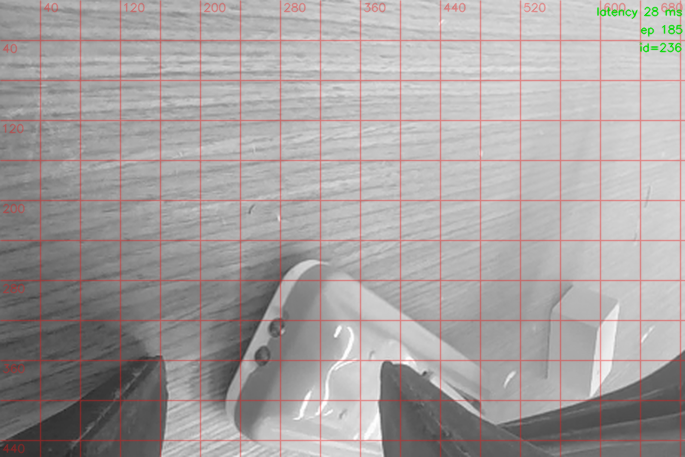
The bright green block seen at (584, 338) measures 33 millimeters across.
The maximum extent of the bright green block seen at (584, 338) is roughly 55 millimeters.
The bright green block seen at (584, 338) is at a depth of 314 millimeters.
